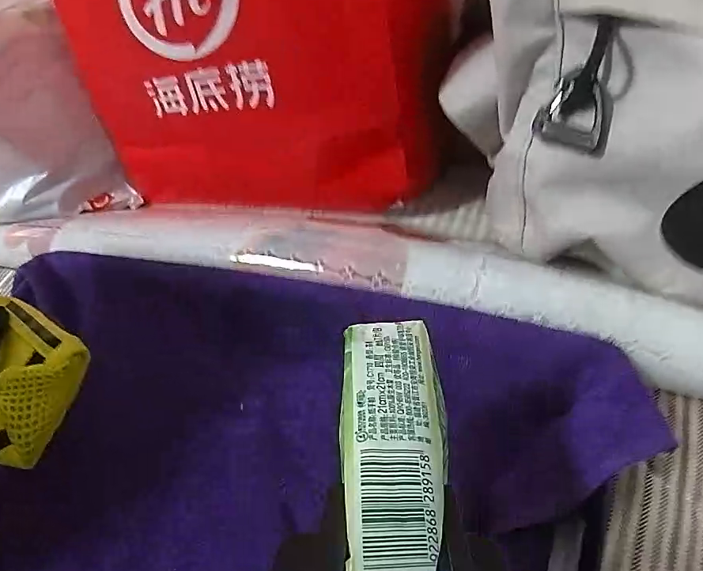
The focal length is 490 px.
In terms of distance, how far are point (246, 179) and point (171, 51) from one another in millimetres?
96

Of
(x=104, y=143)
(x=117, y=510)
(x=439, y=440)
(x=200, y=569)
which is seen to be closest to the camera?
(x=439, y=440)

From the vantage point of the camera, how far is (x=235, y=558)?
0.159 meters

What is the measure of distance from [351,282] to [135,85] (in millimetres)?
206

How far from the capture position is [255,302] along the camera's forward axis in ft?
0.720

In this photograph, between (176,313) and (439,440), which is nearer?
(439,440)

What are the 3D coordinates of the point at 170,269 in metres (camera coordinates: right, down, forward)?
(-0.092, -0.011, 0.238)

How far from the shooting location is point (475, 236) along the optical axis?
0.895 ft

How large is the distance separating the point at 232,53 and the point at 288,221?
0.330ft

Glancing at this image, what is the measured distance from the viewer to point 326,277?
0.694ft

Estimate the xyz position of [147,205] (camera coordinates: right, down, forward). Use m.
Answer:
(-0.163, -0.069, 0.365)

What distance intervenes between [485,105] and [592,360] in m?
0.136

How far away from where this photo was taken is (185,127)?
0.948ft

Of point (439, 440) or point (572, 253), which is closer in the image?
point (439, 440)

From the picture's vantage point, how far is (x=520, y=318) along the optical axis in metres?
0.181

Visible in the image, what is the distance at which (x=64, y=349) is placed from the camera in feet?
0.586

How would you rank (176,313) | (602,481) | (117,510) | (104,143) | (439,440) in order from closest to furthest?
(439,440), (602,481), (117,510), (176,313), (104,143)

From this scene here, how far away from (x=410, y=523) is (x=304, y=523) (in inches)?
3.79

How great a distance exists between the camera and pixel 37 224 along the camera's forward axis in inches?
12.57

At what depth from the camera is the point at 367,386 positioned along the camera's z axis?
11.0 centimetres

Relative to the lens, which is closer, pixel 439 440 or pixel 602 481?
pixel 439 440

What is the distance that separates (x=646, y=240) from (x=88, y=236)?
30.6 centimetres

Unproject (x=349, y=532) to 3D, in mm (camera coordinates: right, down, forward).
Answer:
(-1, 48, 86)
